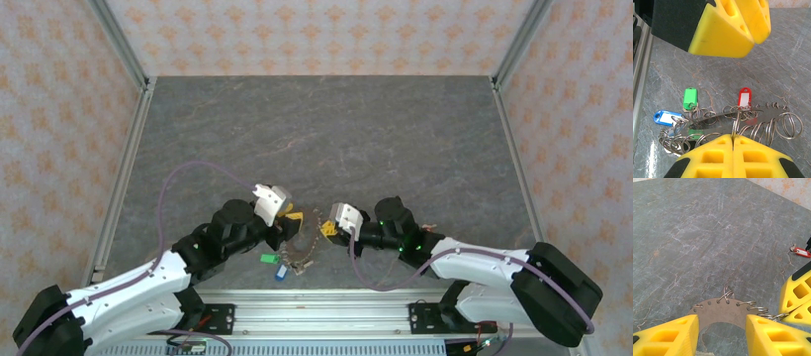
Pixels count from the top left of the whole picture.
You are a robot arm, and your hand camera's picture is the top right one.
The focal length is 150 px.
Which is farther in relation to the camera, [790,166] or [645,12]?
[645,12]

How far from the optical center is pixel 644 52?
13.70 inches

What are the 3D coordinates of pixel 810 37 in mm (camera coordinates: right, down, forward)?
(272, -159, 421)

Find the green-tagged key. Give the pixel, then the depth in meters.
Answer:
[690, 98], 0.248 meters

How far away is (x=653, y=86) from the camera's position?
0.899 ft

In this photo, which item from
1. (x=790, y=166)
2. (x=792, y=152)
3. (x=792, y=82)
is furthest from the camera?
(x=792, y=82)

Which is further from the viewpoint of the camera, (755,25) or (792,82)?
(792,82)

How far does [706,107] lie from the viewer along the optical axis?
0.804 feet

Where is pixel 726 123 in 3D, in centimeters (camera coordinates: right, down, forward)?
(0.7, 5.3, 22.4)

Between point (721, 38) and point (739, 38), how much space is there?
10 mm

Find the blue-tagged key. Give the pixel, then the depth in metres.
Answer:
(666, 118), 0.226 metres

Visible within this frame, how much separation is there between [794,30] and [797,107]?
0.319 m

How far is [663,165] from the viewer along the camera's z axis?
187 mm

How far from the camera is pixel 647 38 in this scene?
39.1 cm

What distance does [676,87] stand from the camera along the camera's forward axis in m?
0.275

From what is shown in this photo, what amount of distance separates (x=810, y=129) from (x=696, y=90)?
0.203 meters

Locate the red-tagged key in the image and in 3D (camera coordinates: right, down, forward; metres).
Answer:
[744, 97], at (0.040, 0.015, 0.252)

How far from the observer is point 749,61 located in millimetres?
333

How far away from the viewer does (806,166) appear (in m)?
0.184

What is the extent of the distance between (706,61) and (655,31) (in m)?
0.233
